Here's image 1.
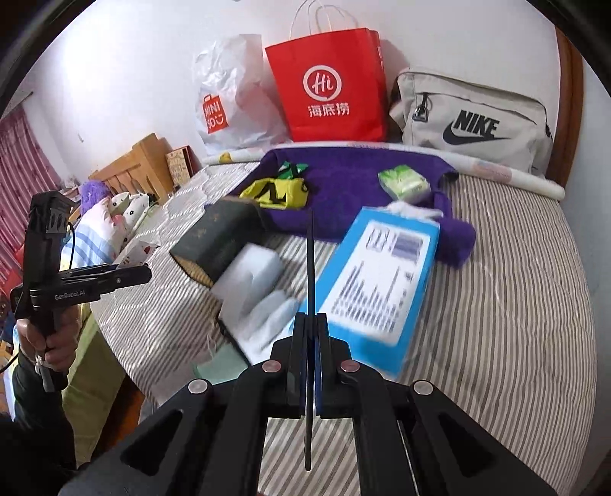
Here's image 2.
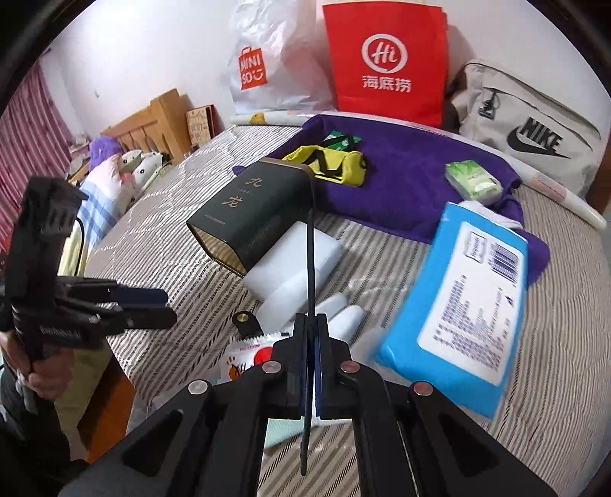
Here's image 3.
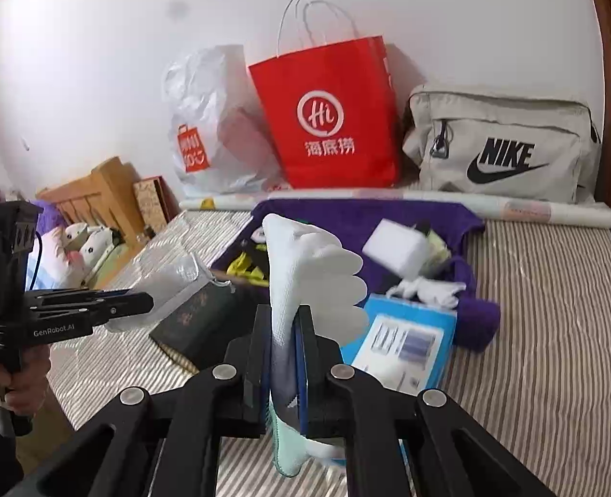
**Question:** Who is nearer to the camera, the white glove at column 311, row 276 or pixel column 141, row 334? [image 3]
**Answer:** The white glove at column 311, row 276 is nearer the lens.

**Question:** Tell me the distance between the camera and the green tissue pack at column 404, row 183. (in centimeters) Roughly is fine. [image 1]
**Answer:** About 31 cm.

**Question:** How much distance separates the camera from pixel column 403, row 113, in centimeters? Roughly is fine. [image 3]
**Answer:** 51 cm or so.

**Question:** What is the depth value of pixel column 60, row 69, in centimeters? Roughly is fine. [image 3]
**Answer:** Estimated at 74 cm.

